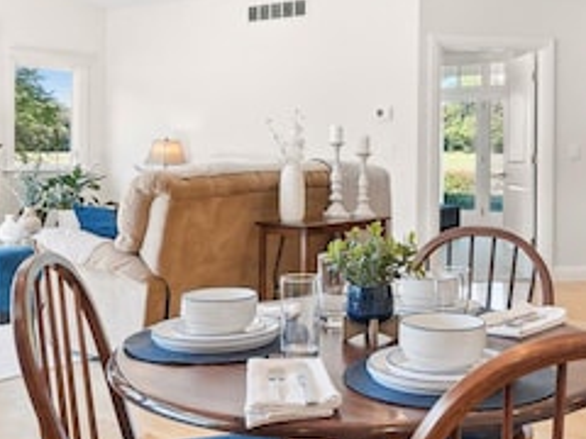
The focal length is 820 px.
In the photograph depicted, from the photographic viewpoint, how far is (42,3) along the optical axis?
875 centimetres

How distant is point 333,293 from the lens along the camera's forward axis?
1.83 meters

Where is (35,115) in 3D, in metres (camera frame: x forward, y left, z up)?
(8.83, 2.64, 1.09)

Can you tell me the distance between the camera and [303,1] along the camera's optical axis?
24.8 feet

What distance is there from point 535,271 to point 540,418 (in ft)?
3.67

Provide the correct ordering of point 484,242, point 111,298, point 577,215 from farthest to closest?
point 484,242 > point 577,215 > point 111,298

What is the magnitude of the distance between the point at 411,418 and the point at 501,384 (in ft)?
1.04

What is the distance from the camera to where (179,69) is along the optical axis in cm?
871

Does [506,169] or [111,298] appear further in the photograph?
[506,169]

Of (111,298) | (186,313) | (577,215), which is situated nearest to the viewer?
(186,313)

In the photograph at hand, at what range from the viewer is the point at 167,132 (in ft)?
29.1

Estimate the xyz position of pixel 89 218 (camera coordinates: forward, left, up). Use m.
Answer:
(6.86, 1.62, 0.02)

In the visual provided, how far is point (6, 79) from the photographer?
8.42 metres

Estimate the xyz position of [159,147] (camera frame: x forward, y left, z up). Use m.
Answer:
(8.49, 1.32, 0.74)

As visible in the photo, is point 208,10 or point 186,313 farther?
point 208,10

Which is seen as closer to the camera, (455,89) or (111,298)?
(111,298)

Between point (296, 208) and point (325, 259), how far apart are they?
2.92 meters

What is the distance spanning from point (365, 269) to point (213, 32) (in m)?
7.00

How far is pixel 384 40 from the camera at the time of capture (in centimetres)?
695

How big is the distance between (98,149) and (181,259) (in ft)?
17.5

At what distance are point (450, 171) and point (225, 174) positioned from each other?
3585mm

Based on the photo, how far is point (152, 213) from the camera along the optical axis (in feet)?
14.0

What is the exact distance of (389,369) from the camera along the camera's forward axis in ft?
4.79
